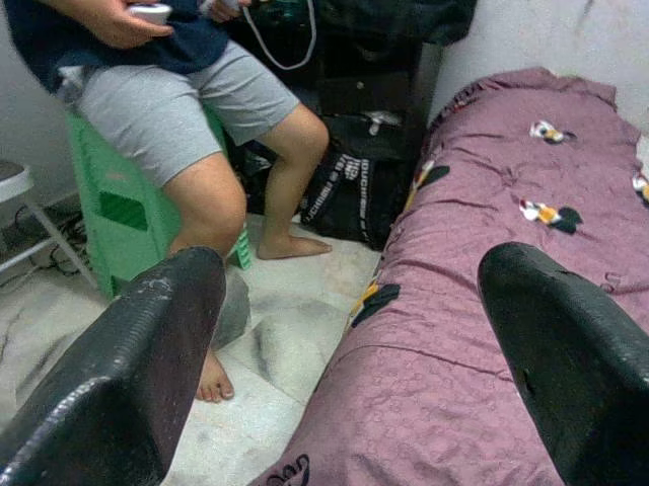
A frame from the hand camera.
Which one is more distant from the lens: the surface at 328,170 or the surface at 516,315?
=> the surface at 328,170
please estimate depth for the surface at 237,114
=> 945 mm
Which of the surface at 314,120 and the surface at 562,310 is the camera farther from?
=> the surface at 314,120
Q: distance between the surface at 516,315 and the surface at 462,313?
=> 521 mm
